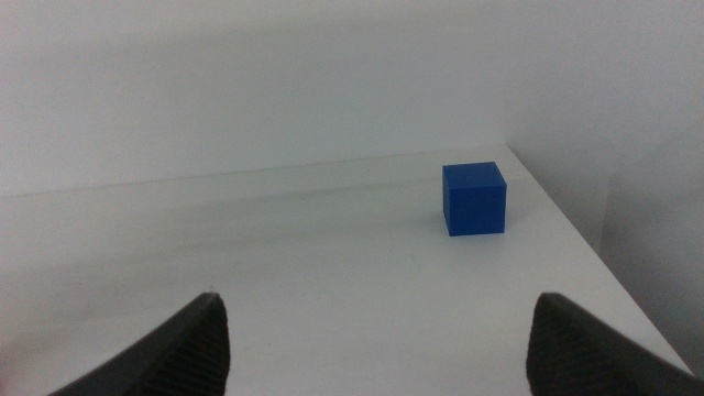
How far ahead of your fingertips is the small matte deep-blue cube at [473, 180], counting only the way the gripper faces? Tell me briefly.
Close to 328 mm.
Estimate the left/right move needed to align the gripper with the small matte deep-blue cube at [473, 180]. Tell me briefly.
103 mm right to line up with the small matte deep-blue cube at [473, 180].
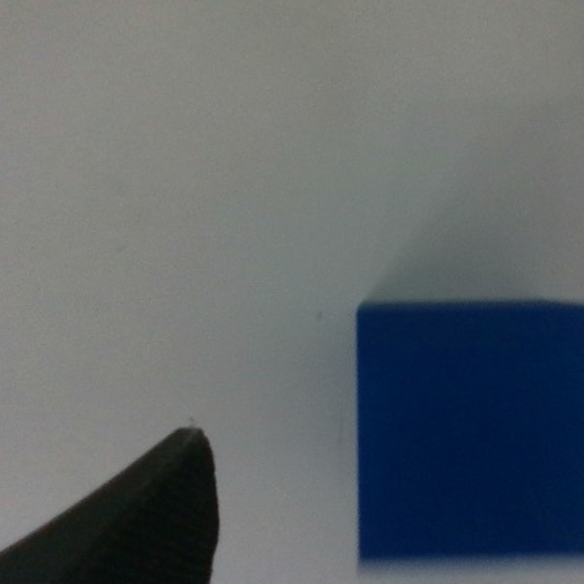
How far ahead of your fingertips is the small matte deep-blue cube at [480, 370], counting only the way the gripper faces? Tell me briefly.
Close to 27 mm.
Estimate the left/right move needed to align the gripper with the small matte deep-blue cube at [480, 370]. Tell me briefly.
10 mm right to line up with the small matte deep-blue cube at [480, 370].
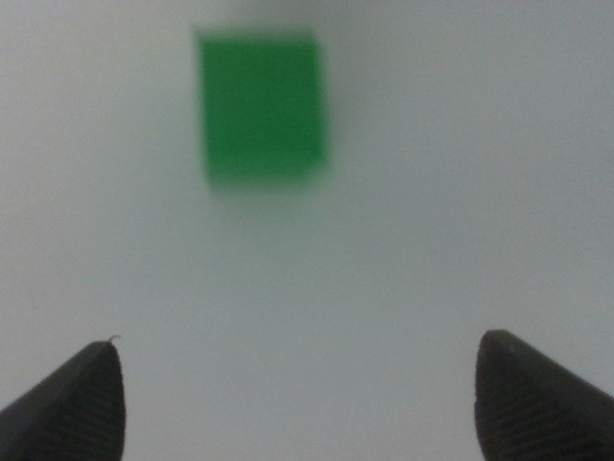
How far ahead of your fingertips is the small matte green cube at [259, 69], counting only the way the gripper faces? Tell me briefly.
Close to 139 mm.
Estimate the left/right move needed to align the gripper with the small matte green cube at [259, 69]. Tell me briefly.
12 mm left to line up with the small matte green cube at [259, 69].
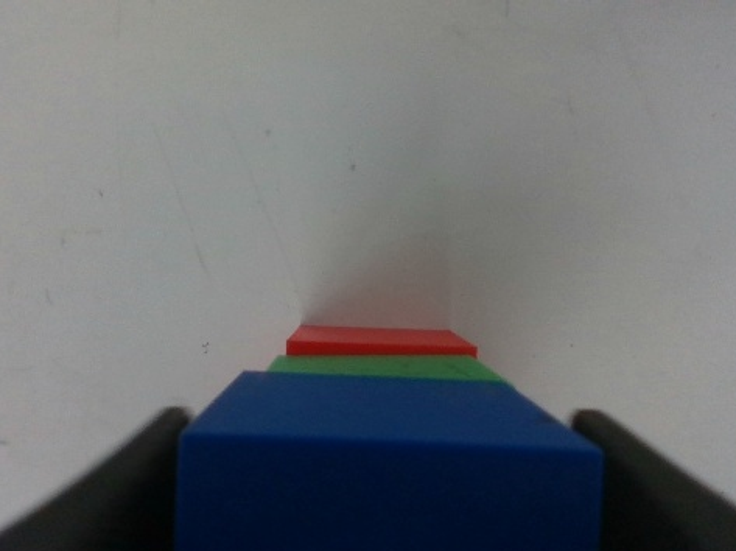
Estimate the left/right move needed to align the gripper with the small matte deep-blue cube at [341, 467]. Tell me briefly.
5 mm left to line up with the small matte deep-blue cube at [341, 467].
